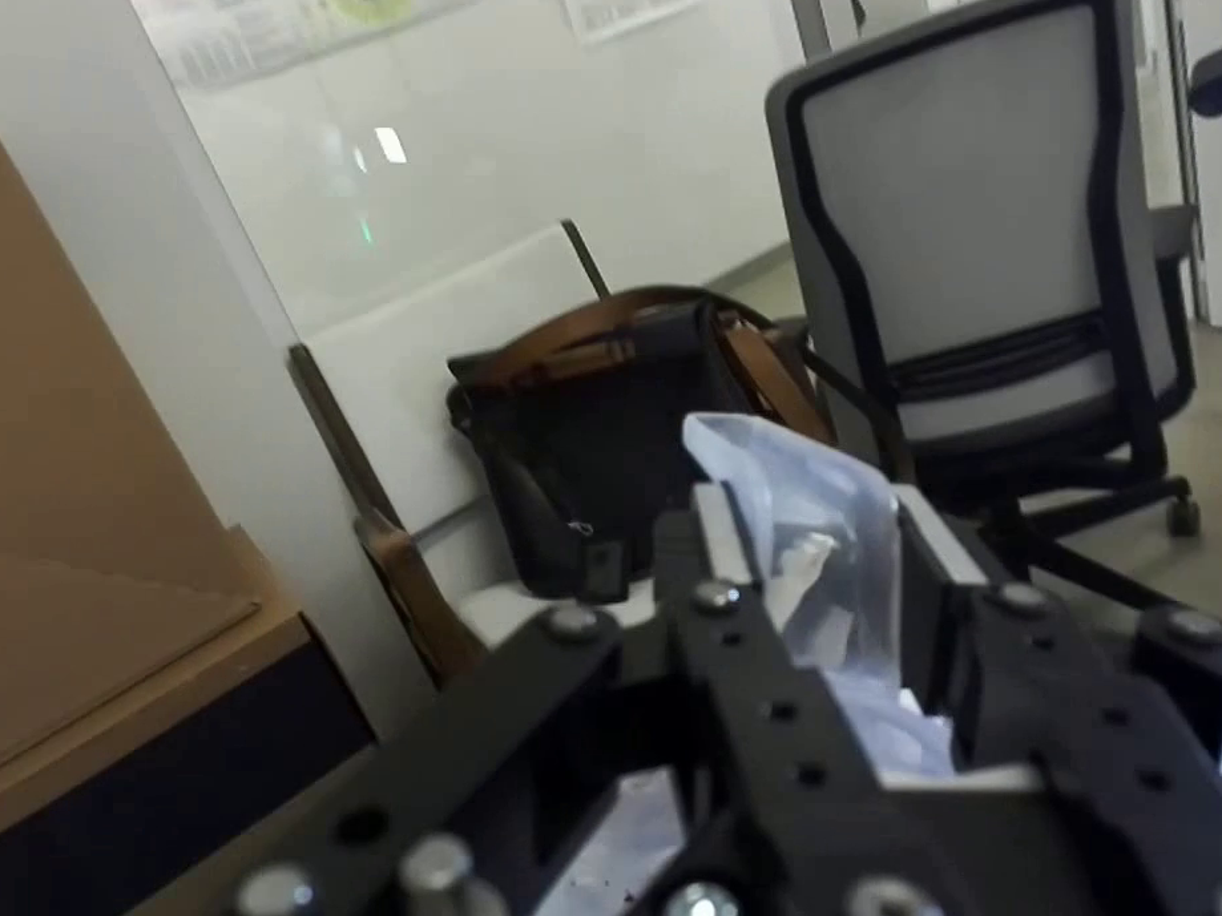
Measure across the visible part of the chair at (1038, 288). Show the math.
Physical span ≈ 48.8 cm
Opposite edges: (810, 332), (1180, 262)
Apparent span = √((1180 - 810)² + (332 - 262)²) = 377 px
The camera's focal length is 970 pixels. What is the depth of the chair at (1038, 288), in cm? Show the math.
Depth = focal length · physical span / apparent span = 970 · 48.8 / 377 = 125.6 cm
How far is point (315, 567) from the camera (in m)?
1.38
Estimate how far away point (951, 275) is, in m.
1.27
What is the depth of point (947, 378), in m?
1.33
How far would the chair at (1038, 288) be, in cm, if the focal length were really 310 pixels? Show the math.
Depth = focal length · physical span / apparent span = 310 · 48.8 / 377 = 40.1 cm
